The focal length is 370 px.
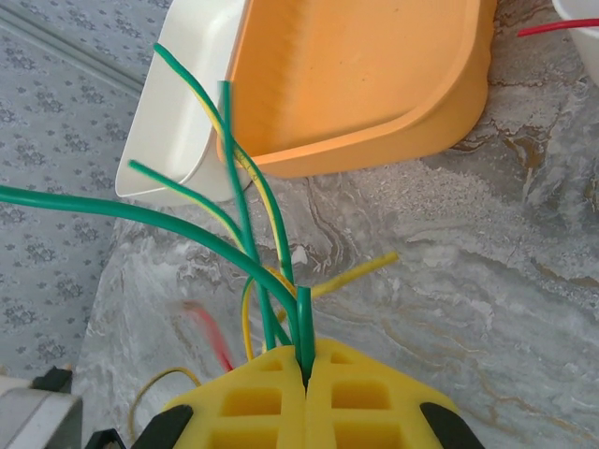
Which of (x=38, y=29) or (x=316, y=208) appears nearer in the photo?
(x=316, y=208)

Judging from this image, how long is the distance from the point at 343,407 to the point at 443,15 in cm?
32.2

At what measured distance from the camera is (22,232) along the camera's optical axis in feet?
2.181

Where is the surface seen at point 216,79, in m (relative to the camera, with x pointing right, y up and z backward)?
(-0.131, 0.225, -0.565)

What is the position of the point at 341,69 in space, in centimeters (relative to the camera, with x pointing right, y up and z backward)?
(4.0, 15.6, -36.5)

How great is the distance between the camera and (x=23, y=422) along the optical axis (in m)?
0.110

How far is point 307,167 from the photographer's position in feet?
1.007

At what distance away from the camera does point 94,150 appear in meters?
0.768

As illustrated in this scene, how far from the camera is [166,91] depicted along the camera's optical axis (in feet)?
1.916

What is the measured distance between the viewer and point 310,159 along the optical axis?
27.6cm

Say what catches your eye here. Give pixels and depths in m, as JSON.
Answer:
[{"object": "orange tray", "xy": [374, 65], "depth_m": 0.333}, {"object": "grey-veined marble-patterned tabletop", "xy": [488, 281], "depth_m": 0.221}, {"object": "cream tray", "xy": [182, 103], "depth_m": 0.602}]

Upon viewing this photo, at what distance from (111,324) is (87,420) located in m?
0.144

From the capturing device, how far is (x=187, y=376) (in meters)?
0.404

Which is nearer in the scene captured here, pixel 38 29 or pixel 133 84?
pixel 38 29

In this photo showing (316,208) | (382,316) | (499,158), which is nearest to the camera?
(499,158)

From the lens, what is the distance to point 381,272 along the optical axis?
0.274 meters

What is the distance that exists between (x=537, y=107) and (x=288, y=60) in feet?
0.884

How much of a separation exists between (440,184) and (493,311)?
0.093 metres
